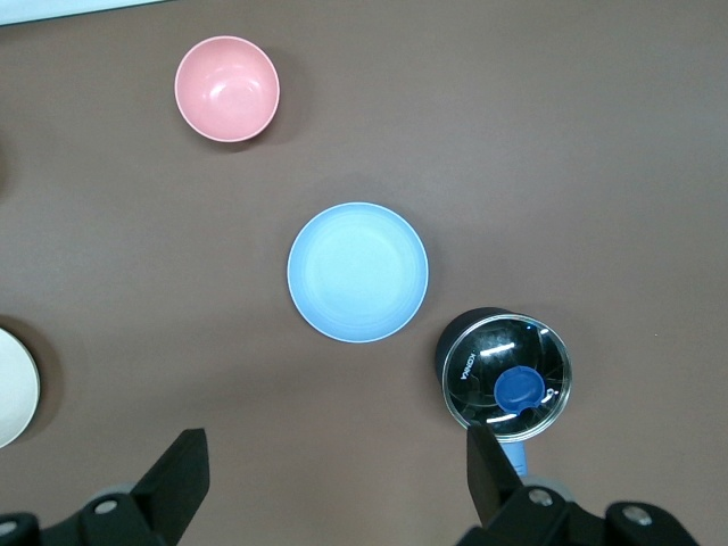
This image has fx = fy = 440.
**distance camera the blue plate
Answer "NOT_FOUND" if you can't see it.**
64.4cm

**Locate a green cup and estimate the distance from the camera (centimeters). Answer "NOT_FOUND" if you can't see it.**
NOT_FOUND

